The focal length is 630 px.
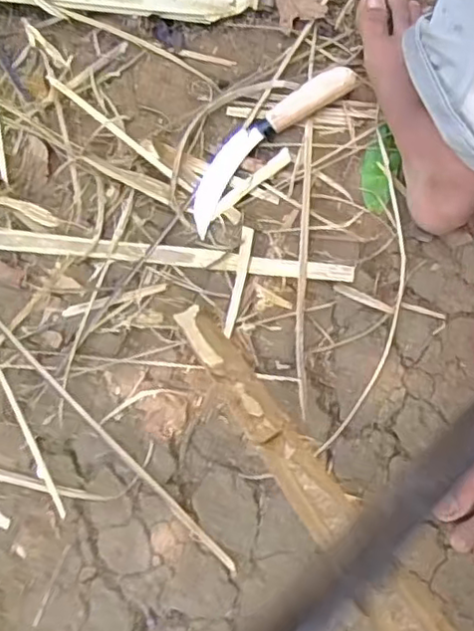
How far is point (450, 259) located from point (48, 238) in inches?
14.91

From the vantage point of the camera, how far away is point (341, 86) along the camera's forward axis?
0.561m

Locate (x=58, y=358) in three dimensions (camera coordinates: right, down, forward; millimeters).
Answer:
(-153, 31, 624)

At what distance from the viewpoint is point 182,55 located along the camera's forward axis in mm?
609

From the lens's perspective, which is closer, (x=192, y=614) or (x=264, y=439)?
(x=264, y=439)

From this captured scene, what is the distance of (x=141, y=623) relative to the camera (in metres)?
0.628

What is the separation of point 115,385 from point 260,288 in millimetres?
156

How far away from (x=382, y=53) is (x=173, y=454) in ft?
1.338

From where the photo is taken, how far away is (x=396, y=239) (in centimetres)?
57.3

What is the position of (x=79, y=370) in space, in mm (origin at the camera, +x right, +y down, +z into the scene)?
(-134, 42, 623)

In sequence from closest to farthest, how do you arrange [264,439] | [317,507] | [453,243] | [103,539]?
1. [317,507]
2. [264,439]
3. [453,243]
4. [103,539]

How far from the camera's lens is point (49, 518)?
2.097ft

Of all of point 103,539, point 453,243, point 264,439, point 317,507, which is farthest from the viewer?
point 103,539

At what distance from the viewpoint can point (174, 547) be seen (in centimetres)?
61.3

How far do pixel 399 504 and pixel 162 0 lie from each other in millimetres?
546

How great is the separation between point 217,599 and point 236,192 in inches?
13.71

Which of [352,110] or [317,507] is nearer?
[317,507]

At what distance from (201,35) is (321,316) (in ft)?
0.993

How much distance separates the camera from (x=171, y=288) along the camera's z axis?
23.90 inches

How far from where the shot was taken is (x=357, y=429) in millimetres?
590

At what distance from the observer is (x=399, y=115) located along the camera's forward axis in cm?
51.1

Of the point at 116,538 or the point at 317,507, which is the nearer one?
the point at 317,507

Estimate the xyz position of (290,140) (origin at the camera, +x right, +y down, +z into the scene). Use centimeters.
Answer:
(5.1, -16.8, 58.9)
